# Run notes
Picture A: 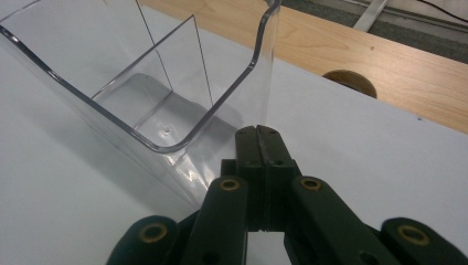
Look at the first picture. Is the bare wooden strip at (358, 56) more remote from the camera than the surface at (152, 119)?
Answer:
Yes.
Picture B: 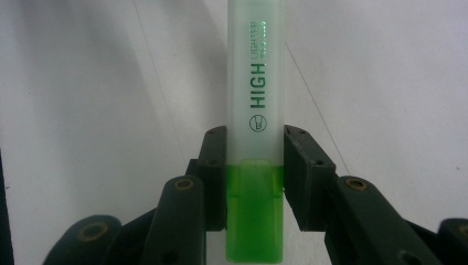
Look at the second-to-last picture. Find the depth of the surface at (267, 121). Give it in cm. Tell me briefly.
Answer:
About 17.2 cm.
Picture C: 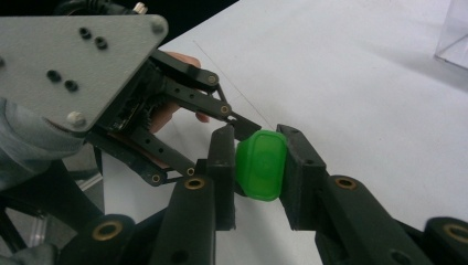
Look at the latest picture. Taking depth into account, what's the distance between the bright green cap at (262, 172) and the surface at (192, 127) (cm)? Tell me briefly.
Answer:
About 21.7 cm, straight-line.
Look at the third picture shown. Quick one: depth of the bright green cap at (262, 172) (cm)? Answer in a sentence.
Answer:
The bright green cap at (262, 172) sits about 9.0 cm away.
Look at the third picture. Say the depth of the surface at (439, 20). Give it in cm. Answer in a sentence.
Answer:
The depth is 25.5 cm.
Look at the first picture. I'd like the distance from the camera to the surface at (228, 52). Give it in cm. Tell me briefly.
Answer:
About 21.0 cm.
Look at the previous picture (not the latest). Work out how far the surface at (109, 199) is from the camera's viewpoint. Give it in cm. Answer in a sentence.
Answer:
I'd say 14.1 cm.
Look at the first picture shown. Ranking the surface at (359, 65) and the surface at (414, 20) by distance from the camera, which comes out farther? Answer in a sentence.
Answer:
It's the surface at (414, 20).
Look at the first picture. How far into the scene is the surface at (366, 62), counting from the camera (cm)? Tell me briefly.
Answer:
21.9 cm, roughly.
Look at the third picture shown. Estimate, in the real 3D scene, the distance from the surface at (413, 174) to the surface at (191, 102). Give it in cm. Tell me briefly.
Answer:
Around 16.9 cm.
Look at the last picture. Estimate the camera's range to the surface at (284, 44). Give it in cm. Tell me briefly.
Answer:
33.1 cm.
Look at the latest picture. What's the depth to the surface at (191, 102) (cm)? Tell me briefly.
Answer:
Looks like 15.8 cm.
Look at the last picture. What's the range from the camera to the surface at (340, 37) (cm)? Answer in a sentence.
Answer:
I'd estimate 29.6 cm.
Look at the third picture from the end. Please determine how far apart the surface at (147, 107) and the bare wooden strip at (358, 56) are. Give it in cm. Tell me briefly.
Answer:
19.5 cm
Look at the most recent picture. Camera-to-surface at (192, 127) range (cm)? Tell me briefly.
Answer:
Estimated at 29.7 cm.
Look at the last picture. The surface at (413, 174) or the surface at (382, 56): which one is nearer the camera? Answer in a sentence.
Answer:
It looks like the surface at (413, 174) is nearer.
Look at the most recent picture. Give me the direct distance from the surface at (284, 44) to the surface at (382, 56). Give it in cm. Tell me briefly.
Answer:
Straight line: 12.5 cm.
